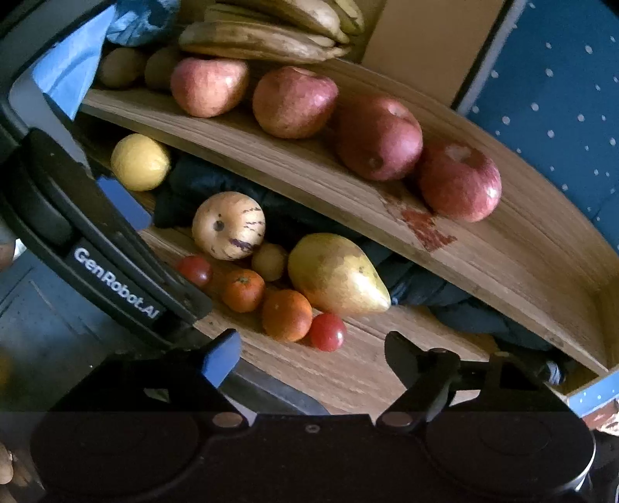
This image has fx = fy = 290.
Estimate the real-world distance between pixel <260, 295> and pixel <484, 271>.

Just about 16.1 cm.

Depth estimate for pixel <260, 295>, please.

That's 18.3 cm.

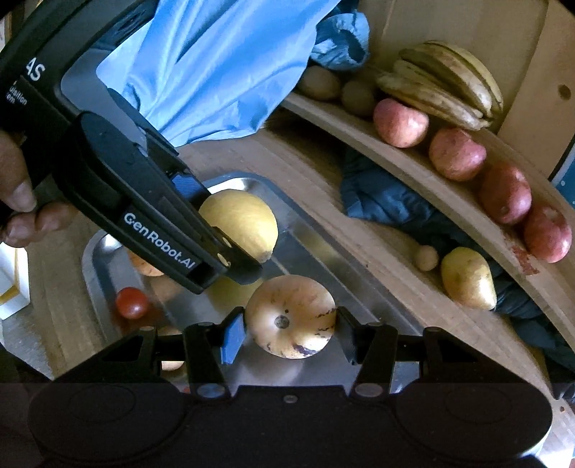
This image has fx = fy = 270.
Estimate the real-world distance between pixel <211, 368> and pixel <191, 262>.

Just about 4.1 cm.

Depth estimate for pixel <211, 368>, please.

That's 6.5 cm.

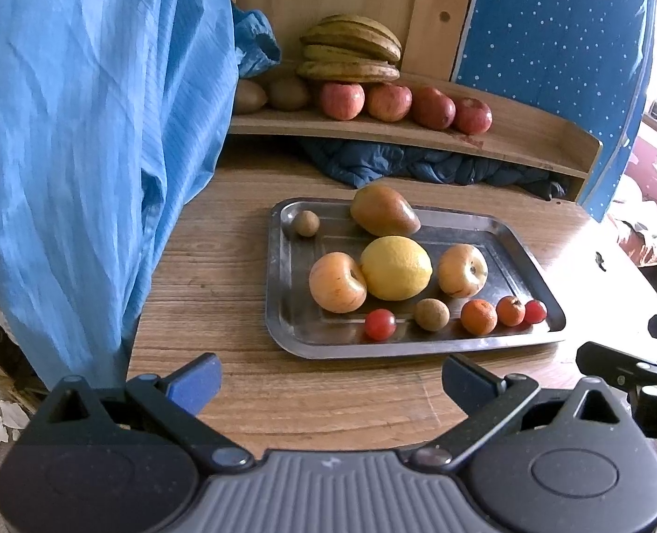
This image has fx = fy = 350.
Estimate the real-world distance between pixel <558, 188> and pixel <175, 52>.

Just about 62.2 cm.

Depth estimate for pixel <558, 188>, please.

That's 51.9 cm.

